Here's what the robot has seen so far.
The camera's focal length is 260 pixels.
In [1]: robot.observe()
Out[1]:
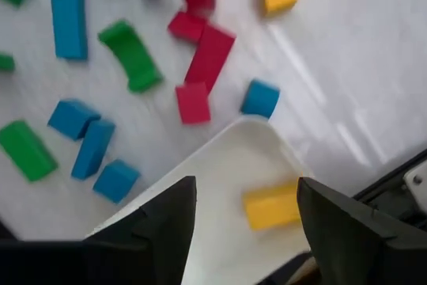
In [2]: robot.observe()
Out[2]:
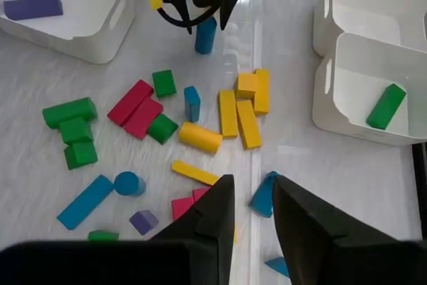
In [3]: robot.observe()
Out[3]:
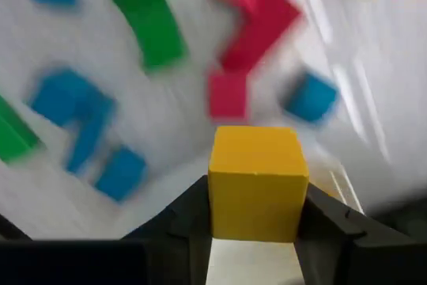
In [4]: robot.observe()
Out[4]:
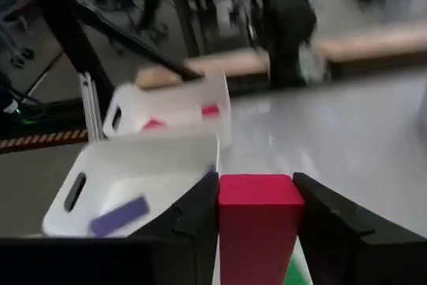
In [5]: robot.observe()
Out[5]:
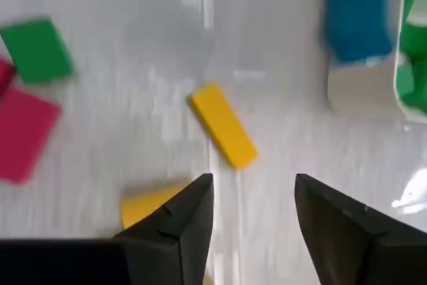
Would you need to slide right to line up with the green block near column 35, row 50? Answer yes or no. No.
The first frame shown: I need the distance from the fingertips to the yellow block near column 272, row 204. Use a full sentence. The yellow block near column 272, row 204 is located 157 millimeters from the end effector's fingertips.
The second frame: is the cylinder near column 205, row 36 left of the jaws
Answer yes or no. Yes.
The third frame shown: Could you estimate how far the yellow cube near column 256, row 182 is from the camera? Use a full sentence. The yellow cube near column 256, row 182 lies at roughly 76 millimeters from the camera.
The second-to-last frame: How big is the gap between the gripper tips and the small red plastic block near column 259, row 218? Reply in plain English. Straight-line range from the fingertips to the small red plastic block near column 259, row 218: 24 millimeters.
